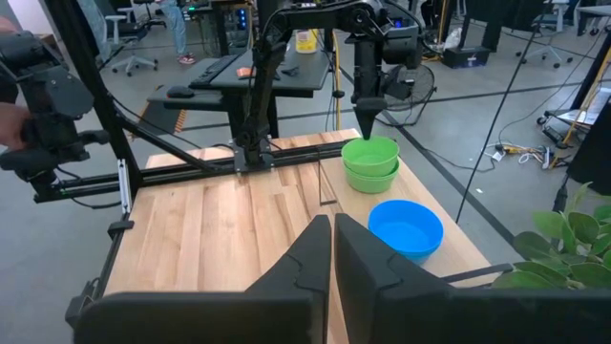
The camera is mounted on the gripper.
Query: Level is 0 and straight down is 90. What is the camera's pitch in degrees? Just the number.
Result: 37
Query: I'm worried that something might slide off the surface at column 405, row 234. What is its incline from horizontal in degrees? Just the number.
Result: 1
